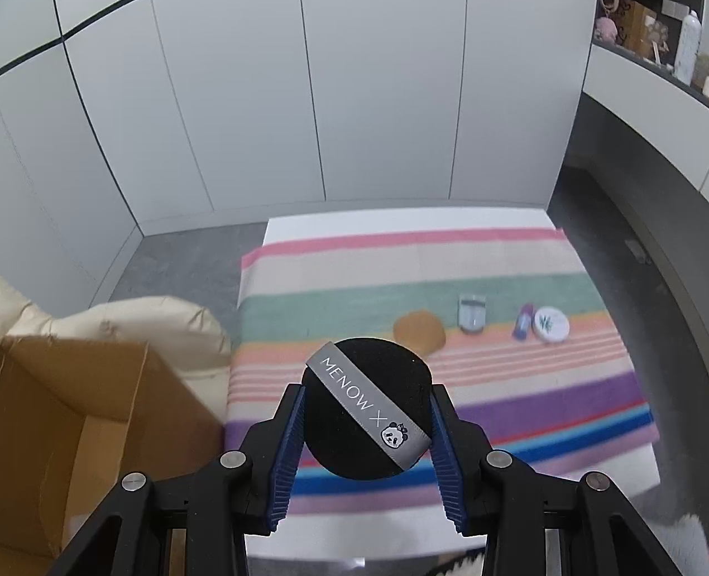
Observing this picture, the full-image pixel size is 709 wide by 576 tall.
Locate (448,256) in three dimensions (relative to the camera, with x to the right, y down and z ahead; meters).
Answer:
(0.147, -0.051, 0.529)

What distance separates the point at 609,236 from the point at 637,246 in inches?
6.53

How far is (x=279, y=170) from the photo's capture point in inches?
46.30

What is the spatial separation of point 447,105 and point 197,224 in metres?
1.088

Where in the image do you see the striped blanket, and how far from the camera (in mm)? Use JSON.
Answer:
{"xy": [477, 266], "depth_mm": 513}

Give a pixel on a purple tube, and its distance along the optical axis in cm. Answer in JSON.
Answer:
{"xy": [523, 320], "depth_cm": 42.1}

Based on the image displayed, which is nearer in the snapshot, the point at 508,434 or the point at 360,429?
the point at 360,429

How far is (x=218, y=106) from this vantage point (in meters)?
0.971

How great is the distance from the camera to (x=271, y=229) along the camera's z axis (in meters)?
0.600

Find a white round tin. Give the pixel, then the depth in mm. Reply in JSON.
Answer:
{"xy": [551, 323], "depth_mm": 415}

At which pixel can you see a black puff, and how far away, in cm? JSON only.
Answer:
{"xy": [360, 406], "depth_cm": 10.9}

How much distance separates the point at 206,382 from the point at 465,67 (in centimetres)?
106.6

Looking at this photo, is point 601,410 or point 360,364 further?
point 601,410

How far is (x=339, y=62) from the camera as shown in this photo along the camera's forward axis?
875 millimetres

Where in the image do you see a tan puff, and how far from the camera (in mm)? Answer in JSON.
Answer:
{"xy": [420, 329], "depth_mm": 429}

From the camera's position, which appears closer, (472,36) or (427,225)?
(427,225)

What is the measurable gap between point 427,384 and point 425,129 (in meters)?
1.105

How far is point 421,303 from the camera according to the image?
47.1 centimetres

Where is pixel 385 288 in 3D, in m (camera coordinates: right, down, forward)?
(0.045, 0.000, 0.494)

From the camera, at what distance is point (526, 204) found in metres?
1.240

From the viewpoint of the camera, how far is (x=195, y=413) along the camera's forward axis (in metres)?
0.306

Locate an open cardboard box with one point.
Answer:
(58, 433)

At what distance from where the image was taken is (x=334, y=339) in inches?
17.32
